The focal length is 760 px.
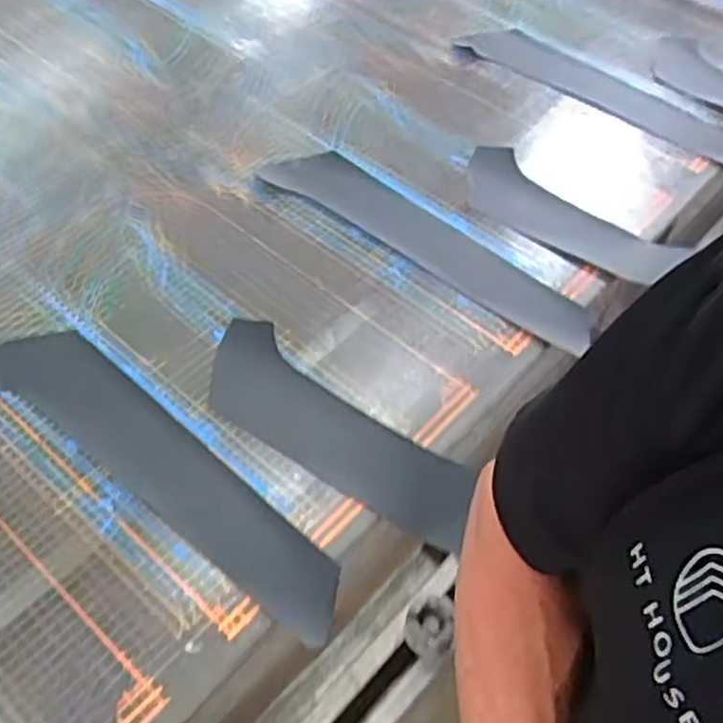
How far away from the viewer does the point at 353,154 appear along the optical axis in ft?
3.00

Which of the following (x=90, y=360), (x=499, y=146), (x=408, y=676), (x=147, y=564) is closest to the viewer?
(x=408, y=676)

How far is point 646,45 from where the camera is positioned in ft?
3.46

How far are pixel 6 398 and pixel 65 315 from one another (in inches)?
4.25

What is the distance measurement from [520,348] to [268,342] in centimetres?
24.8

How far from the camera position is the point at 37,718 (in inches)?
20.74

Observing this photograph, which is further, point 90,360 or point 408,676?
point 90,360

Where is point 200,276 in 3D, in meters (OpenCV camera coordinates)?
(-0.168, -0.088, 0.788)

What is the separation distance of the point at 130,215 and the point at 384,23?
1.537 ft

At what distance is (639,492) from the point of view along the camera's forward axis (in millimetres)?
286

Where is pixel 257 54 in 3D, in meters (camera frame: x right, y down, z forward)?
(-0.138, -0.403, 1.017)

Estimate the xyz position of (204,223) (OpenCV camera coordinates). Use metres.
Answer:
(-0.173, -0.151, 0.835)

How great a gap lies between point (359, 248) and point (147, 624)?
1.450 ft

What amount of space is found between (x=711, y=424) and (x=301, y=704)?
412mm

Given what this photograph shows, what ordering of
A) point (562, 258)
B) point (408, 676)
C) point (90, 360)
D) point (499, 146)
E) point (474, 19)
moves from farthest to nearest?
point (474, 19) > point (499, 146) > point (562, 258) > point (90, 360) > point (408, 676)

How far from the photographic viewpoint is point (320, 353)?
750mm

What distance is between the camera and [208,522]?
0.63 meters

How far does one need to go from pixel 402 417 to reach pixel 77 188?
0.47 m

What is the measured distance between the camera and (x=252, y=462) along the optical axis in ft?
2.18

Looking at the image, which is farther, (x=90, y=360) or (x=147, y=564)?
(x=90, y=360)

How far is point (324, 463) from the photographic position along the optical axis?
0.67 m

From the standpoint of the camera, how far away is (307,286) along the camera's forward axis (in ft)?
2.58
